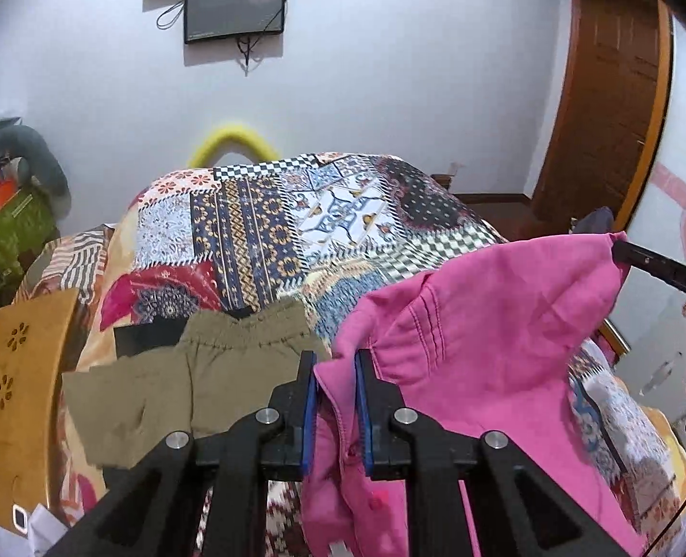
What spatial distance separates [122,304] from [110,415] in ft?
0.65

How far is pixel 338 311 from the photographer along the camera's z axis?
1.256ft

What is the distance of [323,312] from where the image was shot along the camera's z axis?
39.5cm

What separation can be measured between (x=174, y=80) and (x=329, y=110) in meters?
0.72

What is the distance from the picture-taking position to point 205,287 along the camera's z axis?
0.45m

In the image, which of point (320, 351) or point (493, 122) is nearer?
point (320, 351)

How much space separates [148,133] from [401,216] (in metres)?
1.17

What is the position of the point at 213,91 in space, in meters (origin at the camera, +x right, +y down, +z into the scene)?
(-0.539, -0.796, 0.975)

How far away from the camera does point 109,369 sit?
285 millimetres

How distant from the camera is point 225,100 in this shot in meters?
1.02

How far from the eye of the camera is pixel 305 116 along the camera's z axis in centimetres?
120.3

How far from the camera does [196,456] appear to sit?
0.200 feet

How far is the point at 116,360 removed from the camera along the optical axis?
300 millimetres

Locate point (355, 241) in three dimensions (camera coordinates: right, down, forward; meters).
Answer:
(0.021, -0.063, 0.496)

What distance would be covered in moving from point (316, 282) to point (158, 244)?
0.30m

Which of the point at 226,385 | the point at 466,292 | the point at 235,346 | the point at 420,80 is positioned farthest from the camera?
the point at 420,80

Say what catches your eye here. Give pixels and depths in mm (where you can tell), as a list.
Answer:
- yellow wooden stool [12, 389]
- patchwork bedspread [286, 225]: 544 mm
- pink pants [479, 321]

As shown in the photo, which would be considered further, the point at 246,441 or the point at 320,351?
the point at 320,351
